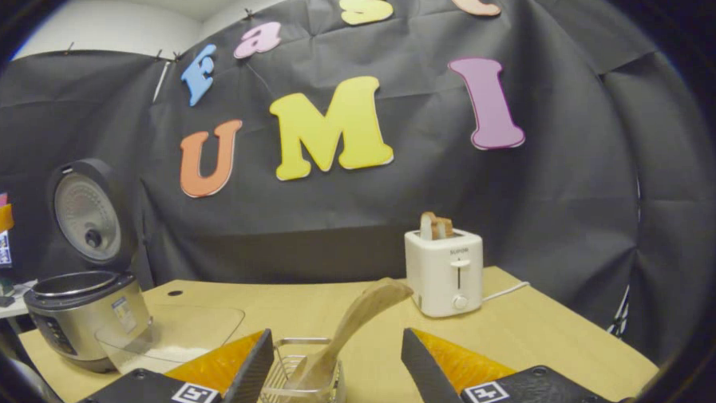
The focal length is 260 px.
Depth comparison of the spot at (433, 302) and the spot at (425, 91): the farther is the spot at (425, 91).
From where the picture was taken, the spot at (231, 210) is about 0.795 meters away.
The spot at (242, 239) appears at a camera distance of 0.777 meters.
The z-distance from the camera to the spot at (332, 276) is 0.734 meters.
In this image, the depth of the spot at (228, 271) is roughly 0.806 meters.
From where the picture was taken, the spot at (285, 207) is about 0.747 meters away.
